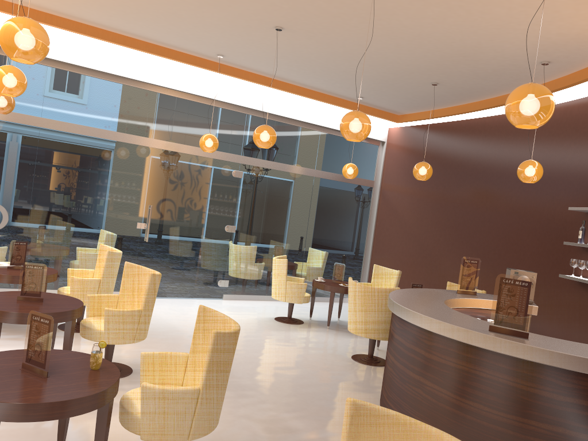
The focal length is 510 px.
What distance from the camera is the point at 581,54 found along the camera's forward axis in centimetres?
589

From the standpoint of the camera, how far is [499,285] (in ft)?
11.8

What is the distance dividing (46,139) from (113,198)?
1.29 metres

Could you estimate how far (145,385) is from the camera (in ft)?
9.44

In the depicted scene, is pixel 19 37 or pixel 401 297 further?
pixel 401 297

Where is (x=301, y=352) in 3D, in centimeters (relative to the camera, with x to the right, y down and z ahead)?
(10, 168, 647)

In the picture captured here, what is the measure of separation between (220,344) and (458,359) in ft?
5.80

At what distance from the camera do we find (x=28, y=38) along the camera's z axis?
3.22 metres

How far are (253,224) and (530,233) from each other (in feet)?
15.3

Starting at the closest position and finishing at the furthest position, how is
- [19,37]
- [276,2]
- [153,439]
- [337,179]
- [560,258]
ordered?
[153,439] < [19,37] < [276,2] < [560,258] < [337,179]

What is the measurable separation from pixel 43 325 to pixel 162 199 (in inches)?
230

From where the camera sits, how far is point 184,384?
352 cm

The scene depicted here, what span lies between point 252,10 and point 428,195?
5.27 metres

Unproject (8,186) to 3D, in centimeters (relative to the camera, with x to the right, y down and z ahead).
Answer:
(-410, -48, 732)

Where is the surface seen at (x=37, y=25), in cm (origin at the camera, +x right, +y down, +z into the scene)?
(-166, -126, 328)

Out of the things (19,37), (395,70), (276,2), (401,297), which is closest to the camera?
(19,37)

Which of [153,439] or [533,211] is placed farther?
[533,211]

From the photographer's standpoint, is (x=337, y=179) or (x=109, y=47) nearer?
(x=109, y=47)

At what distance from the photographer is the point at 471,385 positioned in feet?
11.7

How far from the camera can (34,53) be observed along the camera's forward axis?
10.8 ft

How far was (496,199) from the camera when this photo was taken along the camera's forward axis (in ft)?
27.2

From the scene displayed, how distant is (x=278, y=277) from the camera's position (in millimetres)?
7955

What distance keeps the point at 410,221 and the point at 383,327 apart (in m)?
4.28
